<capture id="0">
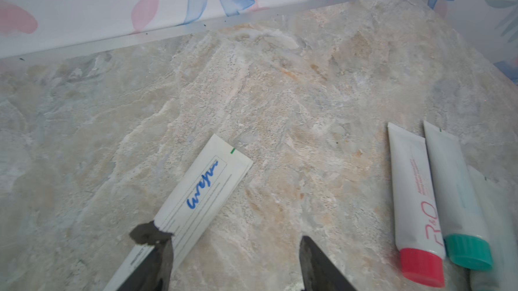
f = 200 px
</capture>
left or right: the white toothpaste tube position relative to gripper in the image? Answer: Right.
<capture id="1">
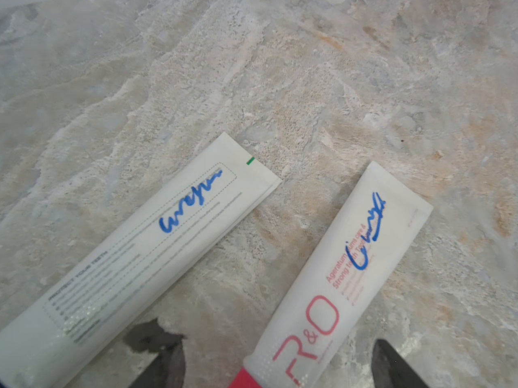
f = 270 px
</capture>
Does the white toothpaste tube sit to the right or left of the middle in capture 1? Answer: Right.
